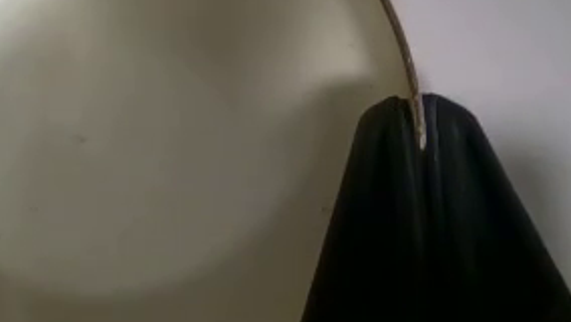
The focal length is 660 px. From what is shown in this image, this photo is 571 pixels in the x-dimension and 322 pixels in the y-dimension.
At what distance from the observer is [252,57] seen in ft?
0.51

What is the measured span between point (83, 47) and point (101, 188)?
34mm

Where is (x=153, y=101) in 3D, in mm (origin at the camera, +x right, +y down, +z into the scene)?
(-31, -14, 164)

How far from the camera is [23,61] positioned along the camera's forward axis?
0.17 metres

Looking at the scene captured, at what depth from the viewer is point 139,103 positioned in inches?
6.49

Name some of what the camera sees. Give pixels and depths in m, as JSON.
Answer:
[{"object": "plate", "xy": [89, 135], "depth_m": 0.168}]

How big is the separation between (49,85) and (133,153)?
2.7cm

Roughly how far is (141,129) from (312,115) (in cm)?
4.4

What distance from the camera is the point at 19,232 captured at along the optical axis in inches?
6.68

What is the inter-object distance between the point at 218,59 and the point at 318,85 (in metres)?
0.03

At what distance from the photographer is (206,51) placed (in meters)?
0.16

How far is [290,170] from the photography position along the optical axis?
0.503 ft

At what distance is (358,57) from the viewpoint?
139mm

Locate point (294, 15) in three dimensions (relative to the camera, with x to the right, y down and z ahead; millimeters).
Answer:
(2, -32, 146)

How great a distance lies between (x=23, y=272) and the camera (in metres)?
0.17
